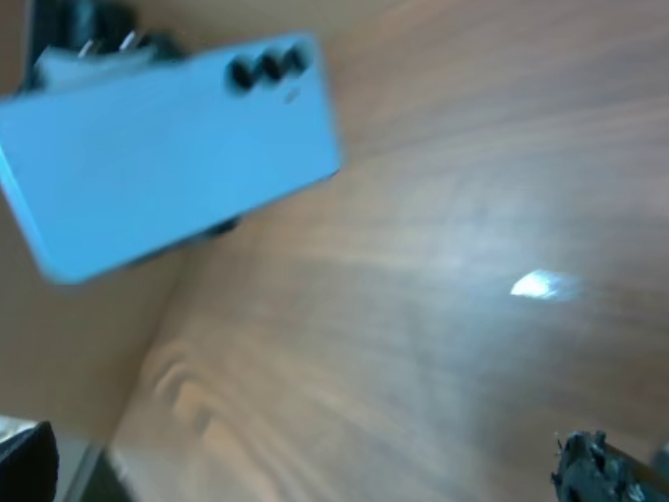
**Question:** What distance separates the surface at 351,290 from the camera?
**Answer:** 56.3cm

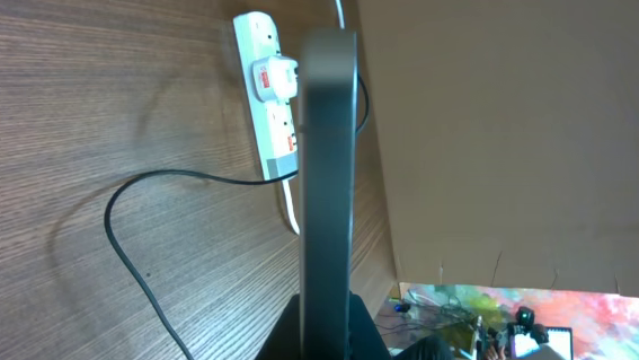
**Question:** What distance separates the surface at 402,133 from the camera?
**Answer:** 79.3cm

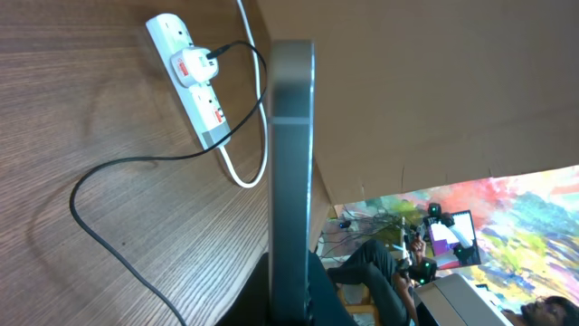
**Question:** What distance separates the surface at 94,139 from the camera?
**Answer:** 31.4cm

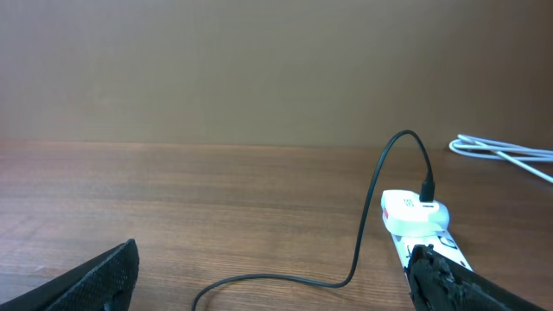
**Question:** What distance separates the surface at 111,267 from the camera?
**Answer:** 7.9cm

